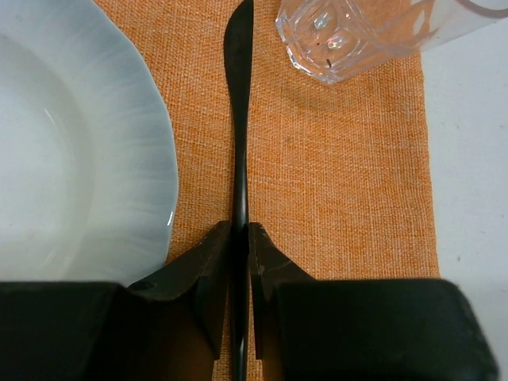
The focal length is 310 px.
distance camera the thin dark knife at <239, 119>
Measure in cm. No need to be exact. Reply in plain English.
The distance between the lens and the thin dark knife at <239, 119> is 16 cm.

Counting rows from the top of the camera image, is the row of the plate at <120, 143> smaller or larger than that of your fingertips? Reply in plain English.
The row number is smaller for the plate at <120, 143>.

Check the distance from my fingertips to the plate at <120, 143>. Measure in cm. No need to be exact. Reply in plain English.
The plate at <120, 143> is located 7 cm from the end effector's fingertips.

